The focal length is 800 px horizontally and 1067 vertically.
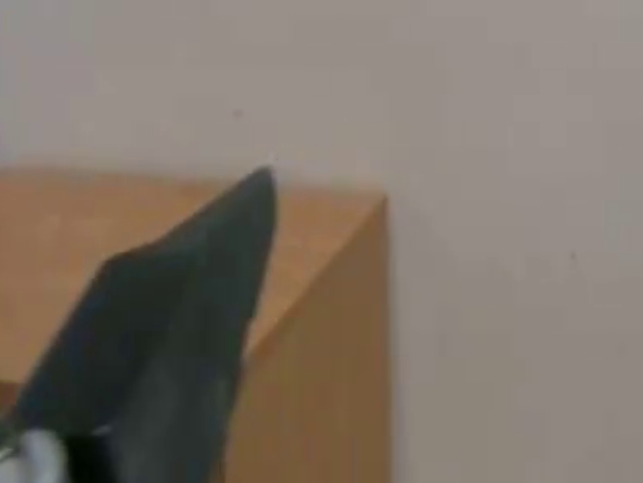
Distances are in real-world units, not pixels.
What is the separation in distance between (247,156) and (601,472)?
40.4cm

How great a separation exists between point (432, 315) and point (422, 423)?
3.37 inches

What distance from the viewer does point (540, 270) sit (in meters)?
0.712

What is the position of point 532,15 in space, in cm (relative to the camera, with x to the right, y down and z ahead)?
(18.2, -14.6, 66.0)

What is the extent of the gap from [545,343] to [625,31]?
9.05 inches

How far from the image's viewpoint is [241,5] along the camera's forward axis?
75.1 cm

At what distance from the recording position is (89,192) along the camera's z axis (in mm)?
783

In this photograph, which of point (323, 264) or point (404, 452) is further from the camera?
point (404, 452)

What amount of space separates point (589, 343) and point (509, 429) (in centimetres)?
10.3

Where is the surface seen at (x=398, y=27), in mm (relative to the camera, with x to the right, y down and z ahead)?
(69, -144, 704)

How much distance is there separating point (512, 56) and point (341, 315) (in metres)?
0.225

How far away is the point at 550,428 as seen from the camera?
2.450 feet

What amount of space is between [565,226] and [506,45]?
13.5 cm

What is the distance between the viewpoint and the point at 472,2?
0.676 metres

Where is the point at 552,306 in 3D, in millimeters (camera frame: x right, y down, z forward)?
(213, 47, 717)

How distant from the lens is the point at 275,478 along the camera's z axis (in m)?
0.514

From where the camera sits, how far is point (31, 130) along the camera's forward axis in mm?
858

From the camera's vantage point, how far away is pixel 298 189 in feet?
2.534

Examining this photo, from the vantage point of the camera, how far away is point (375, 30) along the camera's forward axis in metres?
0.712
